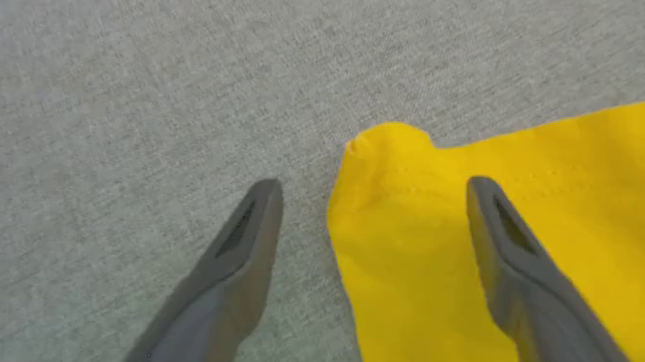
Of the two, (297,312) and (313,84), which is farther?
(313,84)

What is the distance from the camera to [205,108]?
0.13 m

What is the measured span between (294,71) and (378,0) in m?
0.04

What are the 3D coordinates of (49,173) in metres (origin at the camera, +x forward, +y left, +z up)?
(0.129, 0.073, 0.002)

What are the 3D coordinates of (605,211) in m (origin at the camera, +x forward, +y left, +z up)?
(0.113, -0.071, -0.008)

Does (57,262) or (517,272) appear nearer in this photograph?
(517,272)

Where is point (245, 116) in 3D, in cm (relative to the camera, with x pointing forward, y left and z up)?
(13.0, 2.1, 1.8)

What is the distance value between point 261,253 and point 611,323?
0.08 metres

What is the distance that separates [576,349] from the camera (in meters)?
0.07

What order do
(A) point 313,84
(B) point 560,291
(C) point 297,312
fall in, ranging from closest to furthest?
(B) point 560,291 < (C) point 297,312 < (A) point 313,84

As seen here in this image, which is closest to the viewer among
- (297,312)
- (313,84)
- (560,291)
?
(560,291)

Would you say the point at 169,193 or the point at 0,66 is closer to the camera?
the point at 169,193

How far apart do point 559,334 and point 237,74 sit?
104 millimetres

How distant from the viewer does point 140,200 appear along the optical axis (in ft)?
0.41

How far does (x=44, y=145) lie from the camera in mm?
133

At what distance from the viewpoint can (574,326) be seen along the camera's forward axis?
0.222 ft

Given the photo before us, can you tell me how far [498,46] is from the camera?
12.9cm

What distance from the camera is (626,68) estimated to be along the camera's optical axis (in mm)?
123

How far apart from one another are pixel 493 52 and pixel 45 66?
0.13 metres

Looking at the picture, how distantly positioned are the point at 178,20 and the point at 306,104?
5.1 centimetres

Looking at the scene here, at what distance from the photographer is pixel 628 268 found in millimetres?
109

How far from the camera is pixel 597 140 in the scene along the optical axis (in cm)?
11.4

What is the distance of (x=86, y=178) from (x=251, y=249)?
0.06 metres
